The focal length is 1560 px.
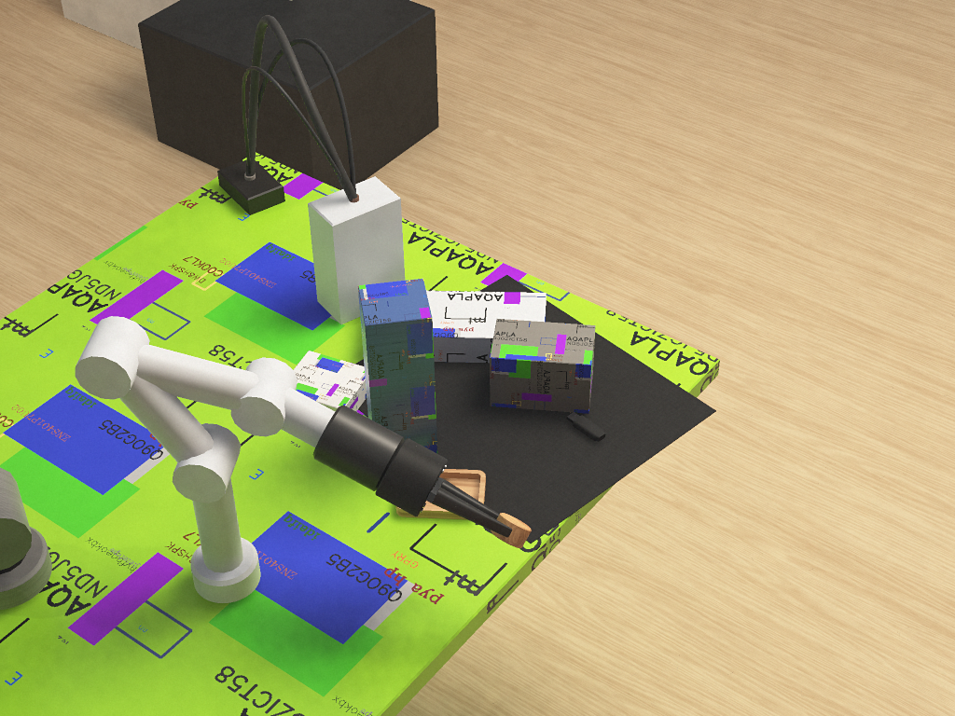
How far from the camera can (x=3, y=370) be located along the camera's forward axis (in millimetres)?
1911

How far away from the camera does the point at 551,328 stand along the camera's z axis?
1.837 metres

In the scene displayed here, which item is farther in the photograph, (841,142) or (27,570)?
(841,142)

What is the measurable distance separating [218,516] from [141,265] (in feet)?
1.992

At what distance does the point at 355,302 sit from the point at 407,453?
0.492 m

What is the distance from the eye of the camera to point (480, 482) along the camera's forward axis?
173.9 centimetres

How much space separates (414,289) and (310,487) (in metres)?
0.258

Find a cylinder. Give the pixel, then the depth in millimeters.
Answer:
(517, 530), 1523 millimeters

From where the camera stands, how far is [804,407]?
2.788 metres

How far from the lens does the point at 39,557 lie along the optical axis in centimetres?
163.4

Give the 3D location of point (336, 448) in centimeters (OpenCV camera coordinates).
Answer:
(-13.7, 8.8, 151.5)

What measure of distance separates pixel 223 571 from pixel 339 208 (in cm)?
49.7

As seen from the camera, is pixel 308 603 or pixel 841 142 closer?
pixel 308 603

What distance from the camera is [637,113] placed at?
11.568ft

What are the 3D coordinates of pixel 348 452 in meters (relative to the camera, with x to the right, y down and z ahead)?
(-0.125, 0.092, 1.514)

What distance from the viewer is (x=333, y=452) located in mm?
1517

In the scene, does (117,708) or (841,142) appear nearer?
(117,708)

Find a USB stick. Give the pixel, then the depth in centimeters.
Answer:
(587,427), 180.7 centimeters

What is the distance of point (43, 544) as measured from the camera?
1.649m
